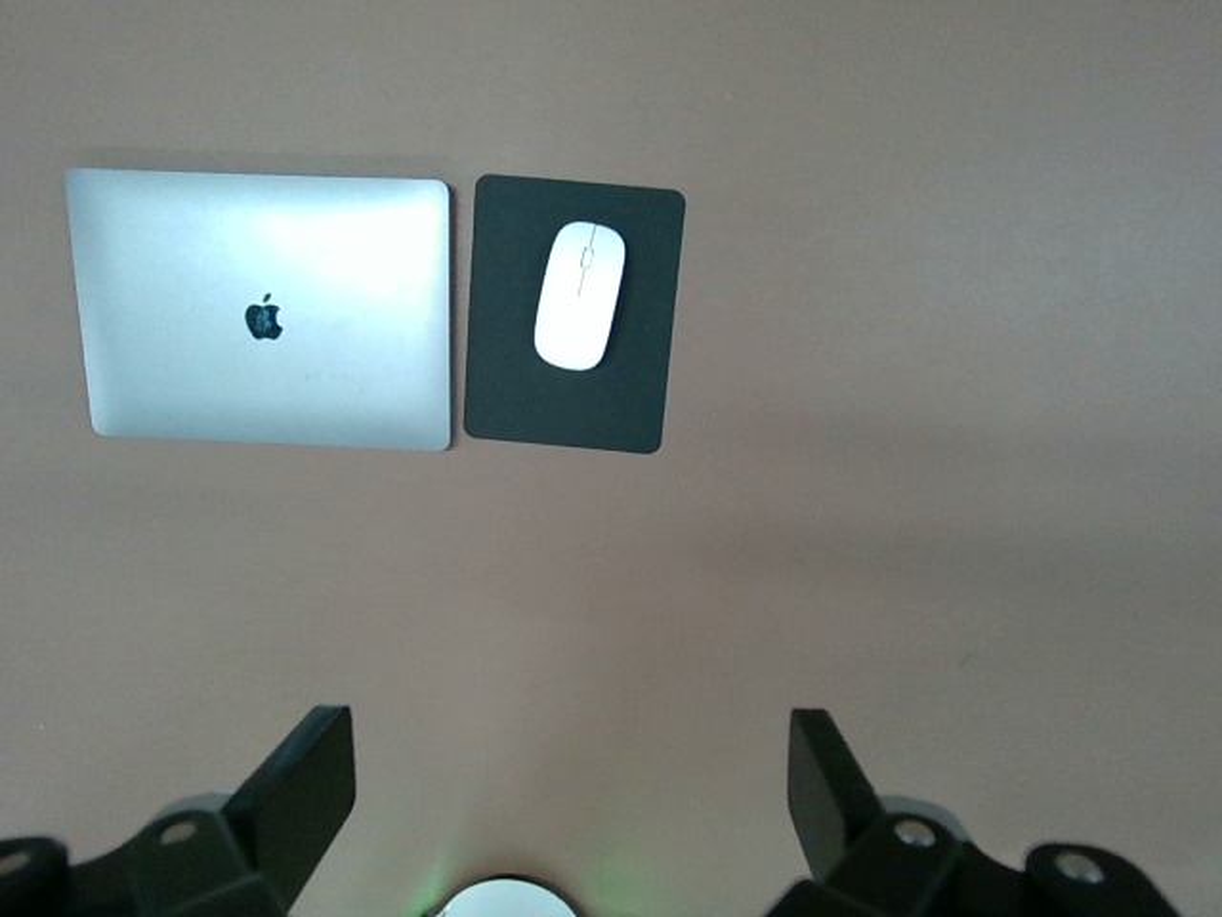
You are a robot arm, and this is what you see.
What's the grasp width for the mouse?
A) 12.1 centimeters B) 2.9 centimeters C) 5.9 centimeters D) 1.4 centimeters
C) 5.9 centimeters

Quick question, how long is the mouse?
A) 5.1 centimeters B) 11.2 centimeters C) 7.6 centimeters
B) 11.2 centimeters

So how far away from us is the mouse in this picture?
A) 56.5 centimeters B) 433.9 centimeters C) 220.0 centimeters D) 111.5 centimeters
A) 56.5 centimeters

